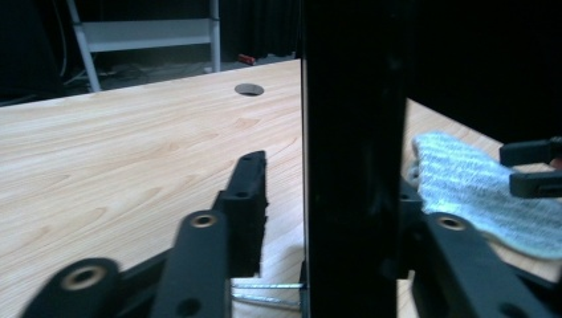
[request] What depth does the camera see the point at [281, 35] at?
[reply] About 94 inches.
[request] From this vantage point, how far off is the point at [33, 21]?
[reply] About 45 inches.
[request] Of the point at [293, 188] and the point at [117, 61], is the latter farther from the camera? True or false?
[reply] True.
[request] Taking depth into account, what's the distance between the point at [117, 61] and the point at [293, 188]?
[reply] About 79 inches.
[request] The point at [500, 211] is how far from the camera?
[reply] About 11 inches.
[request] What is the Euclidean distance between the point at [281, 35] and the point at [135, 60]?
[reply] About 45 inches.
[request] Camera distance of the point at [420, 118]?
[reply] About 19 inches.
